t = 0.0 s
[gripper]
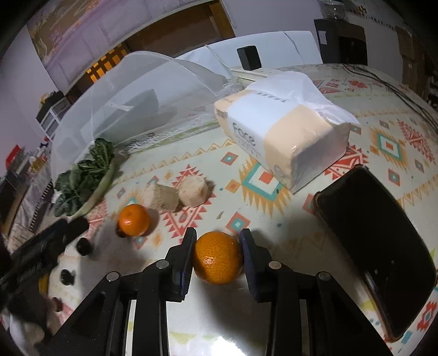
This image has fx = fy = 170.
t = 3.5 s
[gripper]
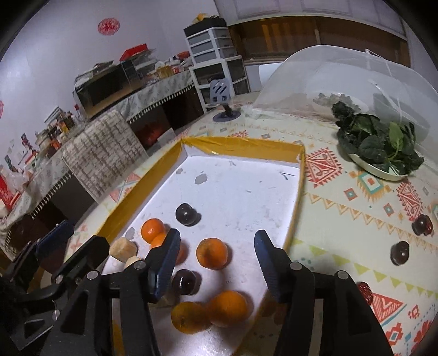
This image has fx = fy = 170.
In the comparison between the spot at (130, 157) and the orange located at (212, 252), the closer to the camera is the orange located at (212, 252).
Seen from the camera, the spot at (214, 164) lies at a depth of 29.5 centimetres.
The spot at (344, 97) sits 33.2 centimetres from the camera.
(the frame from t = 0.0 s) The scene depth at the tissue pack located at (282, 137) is 11.6 centimetres.
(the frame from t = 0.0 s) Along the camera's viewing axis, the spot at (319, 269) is 9.8 centimetres out.
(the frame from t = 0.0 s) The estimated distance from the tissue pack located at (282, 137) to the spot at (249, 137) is 4.3 centimetres.
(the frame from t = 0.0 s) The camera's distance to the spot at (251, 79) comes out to 34.7 centimetres.
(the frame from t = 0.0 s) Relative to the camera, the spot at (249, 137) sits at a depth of 15.3 centimetres.
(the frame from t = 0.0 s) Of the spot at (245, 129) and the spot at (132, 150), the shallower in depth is the spot at (245, 129).
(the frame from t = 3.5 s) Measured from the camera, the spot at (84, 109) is 79.0 centimetres away.
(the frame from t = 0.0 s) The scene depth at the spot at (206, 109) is 24.0 centimetres.
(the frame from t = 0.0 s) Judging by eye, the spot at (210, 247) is 9.5 centimetres from the camera.
